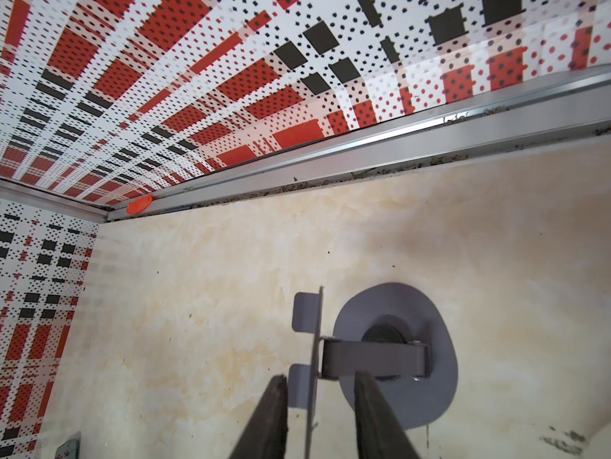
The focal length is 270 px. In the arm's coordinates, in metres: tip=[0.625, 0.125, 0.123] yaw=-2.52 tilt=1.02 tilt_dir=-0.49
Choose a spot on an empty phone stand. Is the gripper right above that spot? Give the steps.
Empty phone stand: at (372, 355)
Going straight down, the gripper lands at: (411, 382)
Offset right in the picture ≈ -0.004 m
Offset up in the picture ≈ 0.013 m
Picture right, in the arm's axes = (cos(yaw), sin(yaw)) = (cos(-2.52), sin(-2.52)) = (-0.813, -0.582)
Picture up, in the arm's axes = (-sin(yaw), cos(yaw)) = (0.582, -0.813)
Move = offset right × picture right + offset up × picture up = -0.004 × (-0.813, -0.582) + 0.013 × (0.582, -0.813) = (0.011, -0.008) m
New position = tip + move = (0.625, 0.125) + (0.011, -0.008) = (0.636, 0.117) m
Length of the move = √(0.011² + (-0.008)²) = 0.014 m
Lined up (within 0.02 m)? 0.014 < 0.02, so yes
